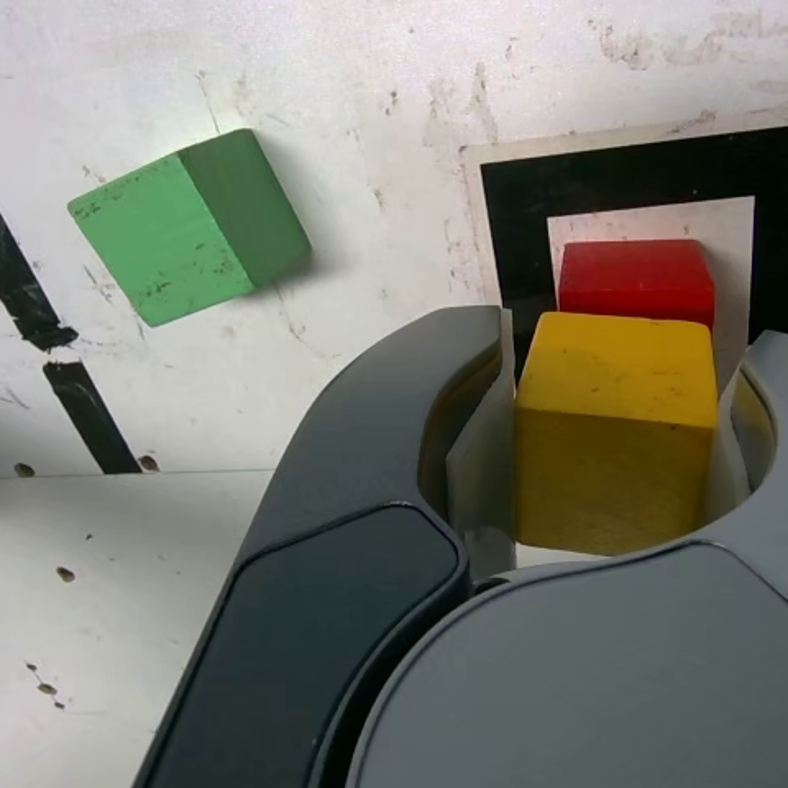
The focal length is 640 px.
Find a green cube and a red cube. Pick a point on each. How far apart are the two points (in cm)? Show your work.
Green cube: pixel (197, 229), depth ≈ 17.2 cm
Red cube: pixel (657, 279), depth ≈ 16.8 cm
Difference across the image ≈ 12.4 cm
Depth difference = 17.2 - 16.8 = 0.4 cm
Distance = sqrt(difference across the image^2 + depth difference^2) = sqrt(12.4^2 + 0.4^2) = 12.4 cm
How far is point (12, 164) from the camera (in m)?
0.213
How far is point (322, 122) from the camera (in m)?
0.193
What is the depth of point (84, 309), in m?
0.239
